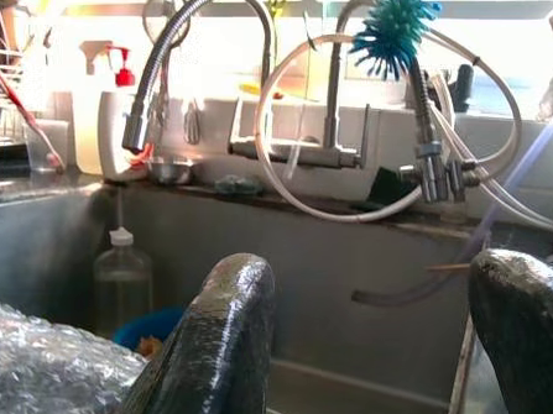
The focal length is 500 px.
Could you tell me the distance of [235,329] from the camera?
0.227 feet

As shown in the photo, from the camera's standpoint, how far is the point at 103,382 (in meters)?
0.210

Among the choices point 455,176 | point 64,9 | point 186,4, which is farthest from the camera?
point 64,9

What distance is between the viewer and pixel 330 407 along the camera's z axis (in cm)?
57.5

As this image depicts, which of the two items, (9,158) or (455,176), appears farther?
(9,158)

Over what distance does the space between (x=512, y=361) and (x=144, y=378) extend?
0.190 feet

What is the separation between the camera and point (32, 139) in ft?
2.709

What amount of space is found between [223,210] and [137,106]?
0.684 ft

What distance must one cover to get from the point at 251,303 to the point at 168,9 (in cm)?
77.2

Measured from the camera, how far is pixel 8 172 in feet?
2.586

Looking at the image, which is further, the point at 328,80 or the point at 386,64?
the point at 328,80

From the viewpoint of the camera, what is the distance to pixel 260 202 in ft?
2.182

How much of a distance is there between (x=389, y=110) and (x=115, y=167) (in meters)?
0.401

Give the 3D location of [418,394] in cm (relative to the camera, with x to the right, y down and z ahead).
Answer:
(17.9, 23.6, 59.0)

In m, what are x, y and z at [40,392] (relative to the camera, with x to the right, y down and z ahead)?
(-0.096, 0.076, 0.205)

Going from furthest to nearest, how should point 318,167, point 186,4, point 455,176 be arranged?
point 318,167, point 186,4, point 455,176

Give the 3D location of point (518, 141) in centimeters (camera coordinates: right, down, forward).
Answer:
(22.8, -6.2, 44.7)

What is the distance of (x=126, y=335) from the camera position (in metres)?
0.657

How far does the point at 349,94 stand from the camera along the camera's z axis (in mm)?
639

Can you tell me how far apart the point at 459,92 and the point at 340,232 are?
0.233 meters

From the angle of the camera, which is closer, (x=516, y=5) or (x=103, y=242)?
(x=516, y=5)

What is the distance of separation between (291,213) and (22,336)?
16.76 inches

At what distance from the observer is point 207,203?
27.58 inches
